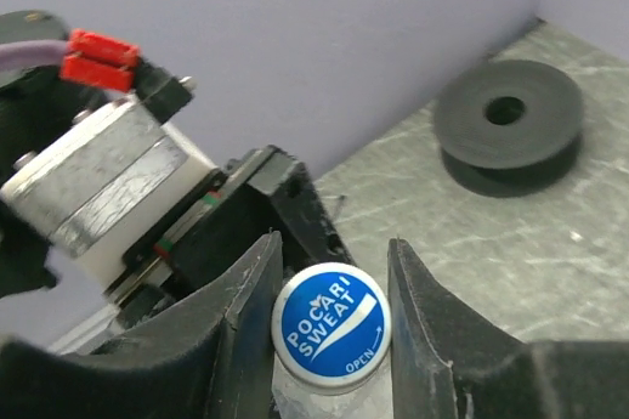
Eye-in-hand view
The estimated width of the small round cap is twenty-nine millimetres.
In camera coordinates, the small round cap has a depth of one hundred twenty-three millimetres.
